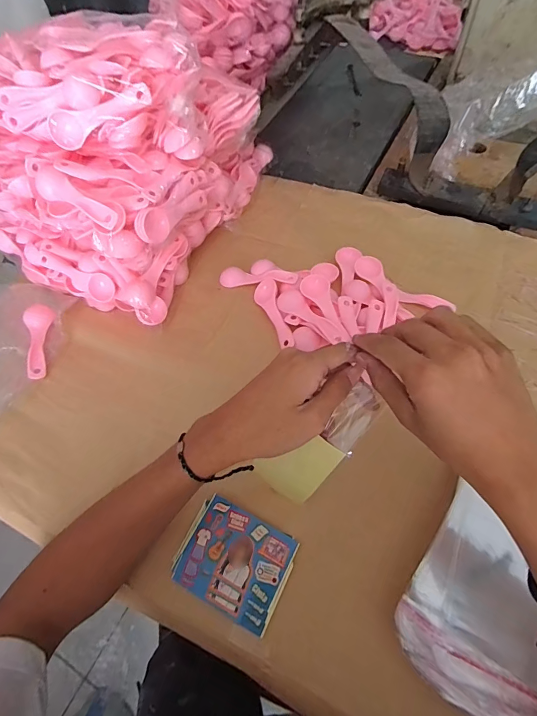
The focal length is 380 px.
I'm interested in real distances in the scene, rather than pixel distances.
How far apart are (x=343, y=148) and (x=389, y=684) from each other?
0.76 meters

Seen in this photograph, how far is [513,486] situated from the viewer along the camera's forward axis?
0.23 meters

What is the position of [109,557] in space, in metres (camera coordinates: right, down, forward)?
(-0.128, 0.161, 0.306)

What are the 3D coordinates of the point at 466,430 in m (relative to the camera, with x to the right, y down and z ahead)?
(0.120, 0.044, 0.230)

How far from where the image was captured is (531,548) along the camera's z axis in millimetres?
231

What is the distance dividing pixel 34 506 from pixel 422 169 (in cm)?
68.7

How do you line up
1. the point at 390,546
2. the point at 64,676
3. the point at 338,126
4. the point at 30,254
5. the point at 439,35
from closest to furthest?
1. the point at 390,546
2. the point at 30,254
3. the point at 338,126
4. the point at 439,35
5. the point at 64,676

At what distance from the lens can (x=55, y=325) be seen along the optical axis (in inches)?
20.06

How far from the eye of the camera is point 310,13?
0.69 m

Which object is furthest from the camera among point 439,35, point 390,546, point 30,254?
point 439,35

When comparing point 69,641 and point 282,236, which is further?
point 69,641

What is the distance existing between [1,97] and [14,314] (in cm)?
24.5

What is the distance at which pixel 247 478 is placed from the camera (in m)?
0.37

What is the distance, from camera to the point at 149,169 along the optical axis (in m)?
0.43

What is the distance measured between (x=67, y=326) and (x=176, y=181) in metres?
0.24

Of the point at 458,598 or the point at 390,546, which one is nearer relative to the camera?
the point at 458,598

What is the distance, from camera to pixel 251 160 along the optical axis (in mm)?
639

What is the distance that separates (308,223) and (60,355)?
15.87 inches

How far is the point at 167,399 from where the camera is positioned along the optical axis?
0.46 meters

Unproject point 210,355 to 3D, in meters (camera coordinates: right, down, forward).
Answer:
(-0.072, -0.003, 0.474)

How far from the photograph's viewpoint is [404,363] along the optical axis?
24.9 centimetres

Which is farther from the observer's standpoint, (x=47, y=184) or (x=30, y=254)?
(x=30, y=254)

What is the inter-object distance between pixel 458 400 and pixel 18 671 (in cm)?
36.8
